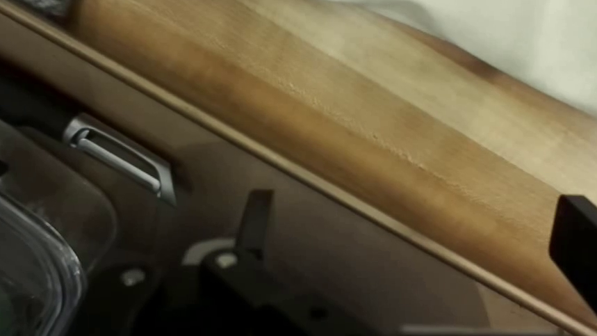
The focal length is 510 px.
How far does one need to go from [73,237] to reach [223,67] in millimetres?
139

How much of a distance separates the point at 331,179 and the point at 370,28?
79 mm

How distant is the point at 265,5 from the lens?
239 mm

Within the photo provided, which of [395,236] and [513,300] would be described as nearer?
[513,300]

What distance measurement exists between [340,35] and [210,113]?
81 mm

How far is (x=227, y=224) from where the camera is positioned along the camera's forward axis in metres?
0.29

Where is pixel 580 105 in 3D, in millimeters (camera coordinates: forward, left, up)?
(205, -117, 26)

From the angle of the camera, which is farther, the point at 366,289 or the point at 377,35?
the point at 366,289

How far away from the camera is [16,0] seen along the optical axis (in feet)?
0.84

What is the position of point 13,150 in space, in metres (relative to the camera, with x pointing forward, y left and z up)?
(0.281, 0.152, 0.010)

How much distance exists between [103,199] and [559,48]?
24.5 cm

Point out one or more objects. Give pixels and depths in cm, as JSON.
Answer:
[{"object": "tray", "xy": [329, 238], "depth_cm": 27.5}]

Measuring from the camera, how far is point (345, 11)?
0.23 metres

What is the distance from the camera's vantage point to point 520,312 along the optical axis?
0.864 feet

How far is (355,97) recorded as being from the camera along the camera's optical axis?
24.4 cm

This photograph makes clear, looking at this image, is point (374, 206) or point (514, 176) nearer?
point (514, 176)

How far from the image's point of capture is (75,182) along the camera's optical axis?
0.953 ft

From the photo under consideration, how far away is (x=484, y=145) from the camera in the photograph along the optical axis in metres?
0.24
